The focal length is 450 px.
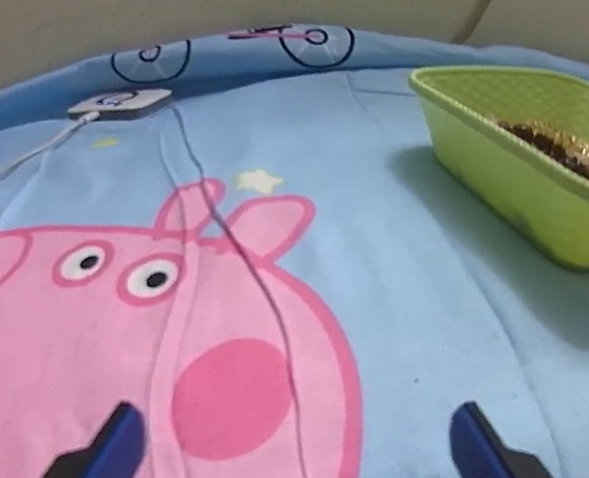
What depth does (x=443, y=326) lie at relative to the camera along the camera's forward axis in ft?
0.53

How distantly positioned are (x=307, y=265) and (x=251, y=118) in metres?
0.18

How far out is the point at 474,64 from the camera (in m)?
0.39

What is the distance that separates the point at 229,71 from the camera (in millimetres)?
392

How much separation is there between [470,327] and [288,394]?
0.248ft

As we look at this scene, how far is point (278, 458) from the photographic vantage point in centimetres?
12.3

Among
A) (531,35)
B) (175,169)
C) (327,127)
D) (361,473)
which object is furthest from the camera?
(531,35)

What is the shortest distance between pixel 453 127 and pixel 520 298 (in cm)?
10.0

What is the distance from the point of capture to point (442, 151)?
25.4 centimetres

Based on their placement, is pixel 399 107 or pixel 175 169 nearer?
pixel 175 169

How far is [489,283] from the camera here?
0.18 meters

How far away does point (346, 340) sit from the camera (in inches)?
6.24

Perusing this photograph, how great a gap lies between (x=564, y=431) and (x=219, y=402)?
0.392ft

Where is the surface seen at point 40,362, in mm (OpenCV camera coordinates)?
(-104, 47, 155)

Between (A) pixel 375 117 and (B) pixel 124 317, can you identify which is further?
(A) pixel 375 117

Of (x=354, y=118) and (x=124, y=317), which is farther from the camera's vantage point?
(x=354, y=118)

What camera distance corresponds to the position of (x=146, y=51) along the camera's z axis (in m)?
0.38

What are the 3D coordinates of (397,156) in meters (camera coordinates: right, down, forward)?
(0.065, -0.053, 0.275)

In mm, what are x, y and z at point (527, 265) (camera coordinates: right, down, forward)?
(109, 10, 188)

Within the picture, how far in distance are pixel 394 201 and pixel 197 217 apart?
0.10 m

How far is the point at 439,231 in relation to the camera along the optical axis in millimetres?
210

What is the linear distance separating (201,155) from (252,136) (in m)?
0.04

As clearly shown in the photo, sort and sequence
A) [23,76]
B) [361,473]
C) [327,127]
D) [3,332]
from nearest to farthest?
[361,473]
[3,332]
[327,127]
[23,76]
